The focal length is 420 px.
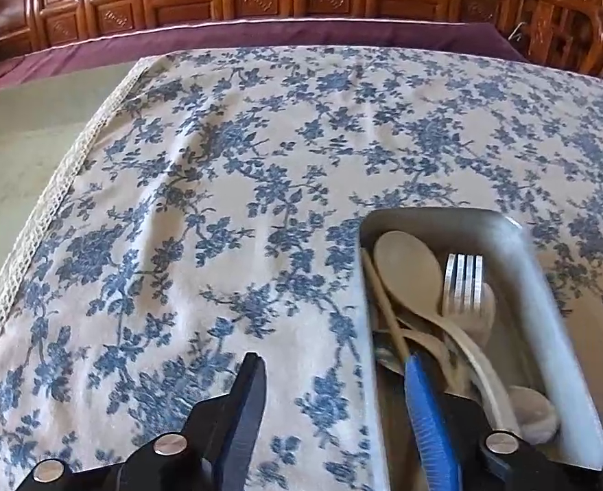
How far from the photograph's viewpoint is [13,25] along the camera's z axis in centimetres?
115.9

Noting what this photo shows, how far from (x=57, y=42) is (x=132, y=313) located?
1422mm

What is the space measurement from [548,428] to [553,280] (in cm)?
15.2

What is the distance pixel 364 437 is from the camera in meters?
0.232

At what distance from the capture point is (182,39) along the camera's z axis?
106.4 cm

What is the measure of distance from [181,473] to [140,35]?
1.366 meters

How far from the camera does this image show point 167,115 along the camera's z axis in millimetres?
510

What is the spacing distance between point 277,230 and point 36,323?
21.9 cm

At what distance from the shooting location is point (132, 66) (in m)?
0.649

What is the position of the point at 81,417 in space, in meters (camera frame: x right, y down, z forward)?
(-0.151, 0.113, 0.241)

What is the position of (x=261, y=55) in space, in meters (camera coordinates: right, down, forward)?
(-0.069, -0.308, 0.639)

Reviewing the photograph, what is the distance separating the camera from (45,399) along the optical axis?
0.247 m

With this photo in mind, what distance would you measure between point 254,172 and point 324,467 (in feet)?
0.930

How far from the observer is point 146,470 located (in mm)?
70

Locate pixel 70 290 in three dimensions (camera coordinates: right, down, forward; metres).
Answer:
(-0.195, 0.036, 0.316)

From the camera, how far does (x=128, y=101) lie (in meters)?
0.522

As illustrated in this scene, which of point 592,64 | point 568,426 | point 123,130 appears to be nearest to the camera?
point 568,426

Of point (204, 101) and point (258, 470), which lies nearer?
point (258, 470)

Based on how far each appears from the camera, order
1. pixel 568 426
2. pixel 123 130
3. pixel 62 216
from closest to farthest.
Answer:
1. pixel 568 426
2. pixel 62 216
3. pixel 123 130

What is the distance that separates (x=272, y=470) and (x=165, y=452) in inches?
6.62

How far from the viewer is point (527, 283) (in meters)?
0.264

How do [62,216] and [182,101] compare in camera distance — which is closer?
[62,216]

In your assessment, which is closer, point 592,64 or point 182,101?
point 182,101
